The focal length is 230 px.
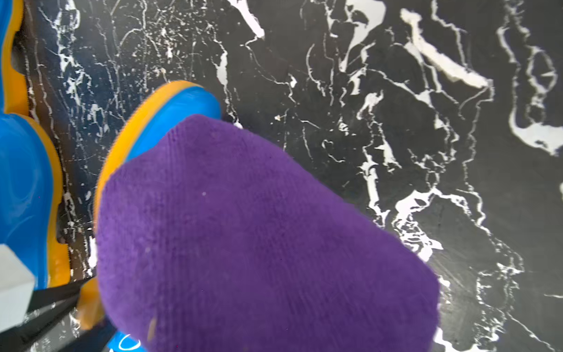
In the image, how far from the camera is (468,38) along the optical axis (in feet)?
0.556

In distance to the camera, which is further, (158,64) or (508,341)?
(158,64)

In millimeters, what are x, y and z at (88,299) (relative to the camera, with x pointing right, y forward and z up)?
(-167, 186, -99)

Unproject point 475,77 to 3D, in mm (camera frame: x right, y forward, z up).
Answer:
(128, 168, 61)

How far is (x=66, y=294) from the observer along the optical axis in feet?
0.609

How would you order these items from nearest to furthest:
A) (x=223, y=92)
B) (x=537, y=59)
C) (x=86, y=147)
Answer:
(x=537, y=59) → (x=223, y=92) → (x=86, y=147)

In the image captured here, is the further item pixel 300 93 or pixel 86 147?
pixel 86 147

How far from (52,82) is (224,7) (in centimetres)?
28.9

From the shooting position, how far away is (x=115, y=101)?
0.282m

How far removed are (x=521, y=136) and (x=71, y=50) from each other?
0.476 metres

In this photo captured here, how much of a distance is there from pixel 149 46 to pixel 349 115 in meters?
0.231

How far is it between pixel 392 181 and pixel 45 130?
469 millimetres

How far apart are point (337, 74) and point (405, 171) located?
8.9 cm

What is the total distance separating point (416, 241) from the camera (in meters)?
0.181

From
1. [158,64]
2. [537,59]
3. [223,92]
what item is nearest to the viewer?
[537,59]

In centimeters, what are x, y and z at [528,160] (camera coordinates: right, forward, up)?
(15.7, 16.0, 0.9)

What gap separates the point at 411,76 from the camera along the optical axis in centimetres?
18.0

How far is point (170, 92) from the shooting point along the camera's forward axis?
17.3 centimetres

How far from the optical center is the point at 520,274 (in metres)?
0.163

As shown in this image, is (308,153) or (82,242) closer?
(308,153)

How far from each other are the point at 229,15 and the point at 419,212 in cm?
23.1

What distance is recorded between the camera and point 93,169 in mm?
301

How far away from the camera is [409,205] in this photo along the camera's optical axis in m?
0.182
